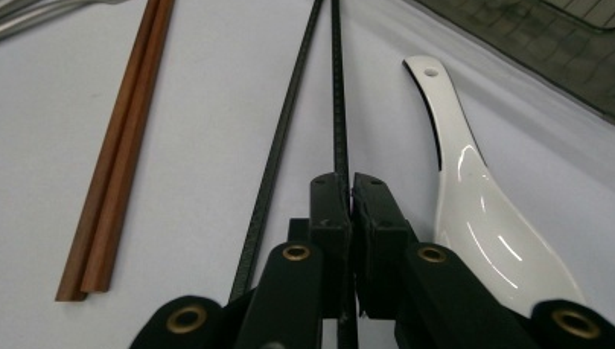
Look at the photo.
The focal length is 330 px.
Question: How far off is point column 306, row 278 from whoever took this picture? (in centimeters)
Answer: 6.2 centimeters

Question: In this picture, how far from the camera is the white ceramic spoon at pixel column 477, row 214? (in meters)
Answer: 0.125 meters

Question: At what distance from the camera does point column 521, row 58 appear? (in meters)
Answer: 0.157 meters

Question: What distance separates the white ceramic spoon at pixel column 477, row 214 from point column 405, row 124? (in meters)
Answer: 0.049 meters

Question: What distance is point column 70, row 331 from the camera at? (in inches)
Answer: 4.7 inches

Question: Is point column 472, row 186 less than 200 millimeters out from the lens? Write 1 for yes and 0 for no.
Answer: 1

